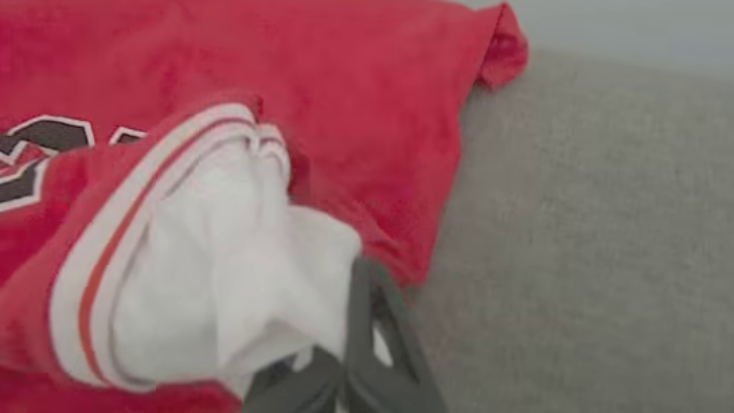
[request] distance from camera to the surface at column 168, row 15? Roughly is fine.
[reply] Its depth is about 0.32 metres.
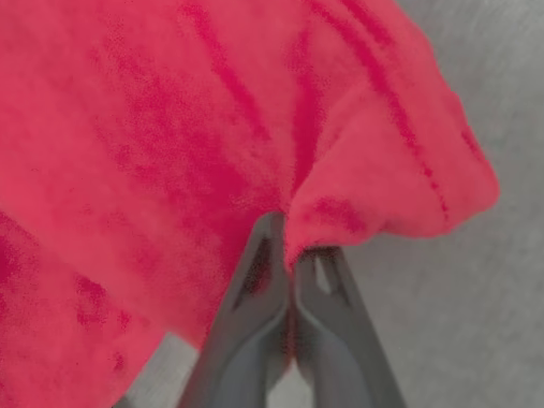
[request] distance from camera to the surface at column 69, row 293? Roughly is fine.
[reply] Its depth is about 0.15 metres.
